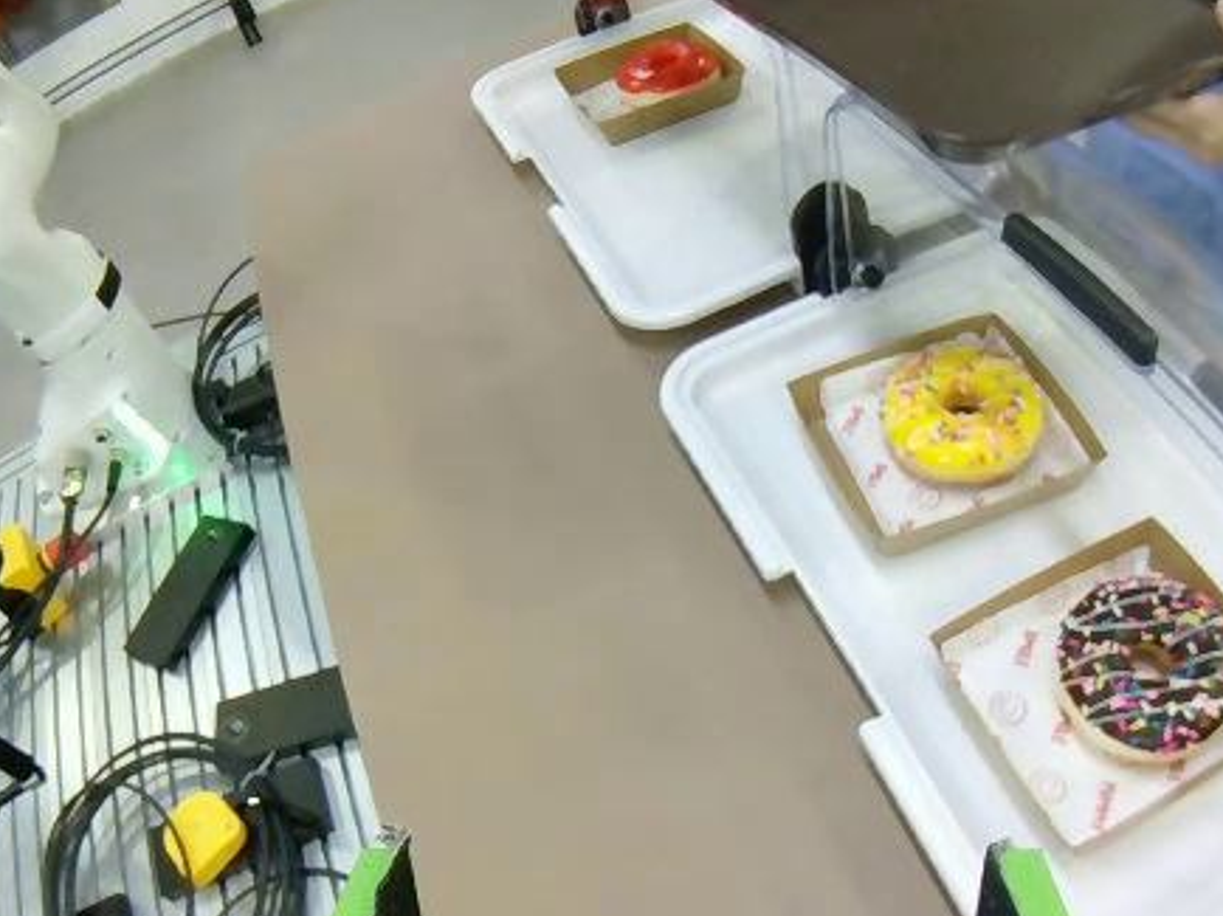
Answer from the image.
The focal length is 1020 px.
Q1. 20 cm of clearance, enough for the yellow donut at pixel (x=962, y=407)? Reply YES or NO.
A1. YES

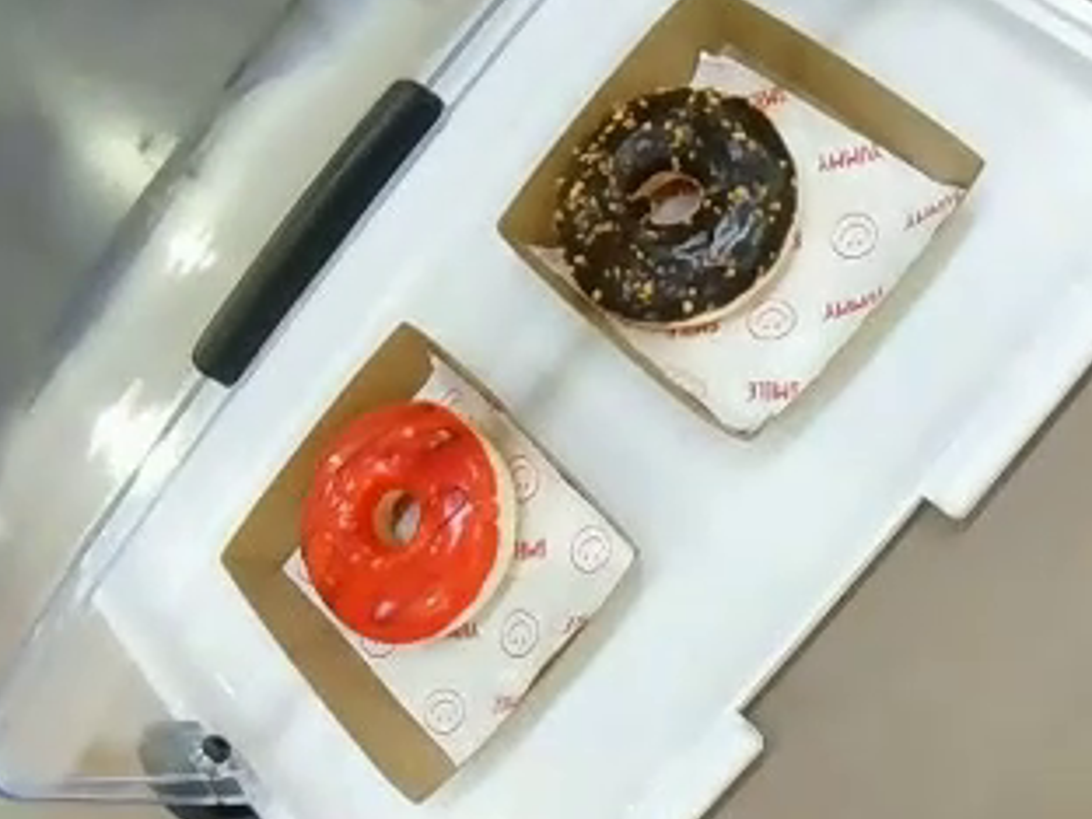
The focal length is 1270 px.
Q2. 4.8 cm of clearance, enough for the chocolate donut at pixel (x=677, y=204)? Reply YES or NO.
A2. NO

